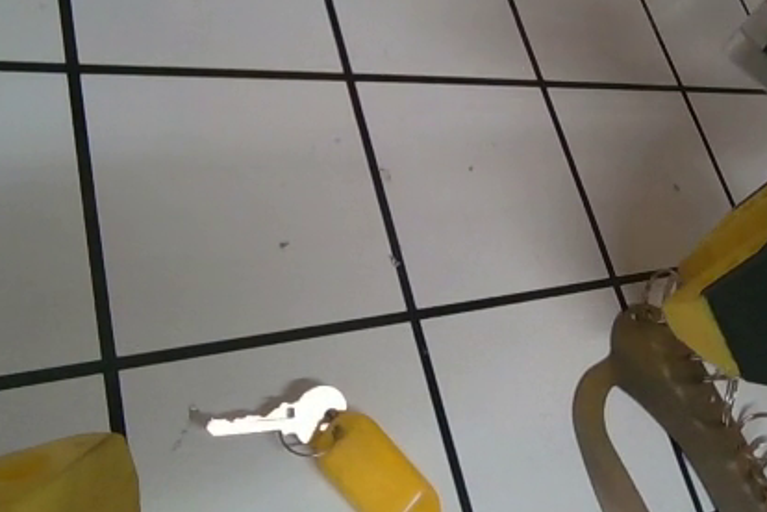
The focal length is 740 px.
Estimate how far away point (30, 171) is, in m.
0.22
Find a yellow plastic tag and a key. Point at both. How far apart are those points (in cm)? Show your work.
Yellow plastic tag: at (364, 464), depth ≈ 22.4 cm
Key: at (299, 418), depth ≈ 22.6 cm
Difference across the image ≈ 2.4 cm
Depth difference = 22.6 - 22.4 = 0.2 cm
Distance = √(difference across the image² + depth difference²) = √(2.4² + 0.2²) = 2.4 cm
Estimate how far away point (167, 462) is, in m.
0.20
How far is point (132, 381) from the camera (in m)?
0.21
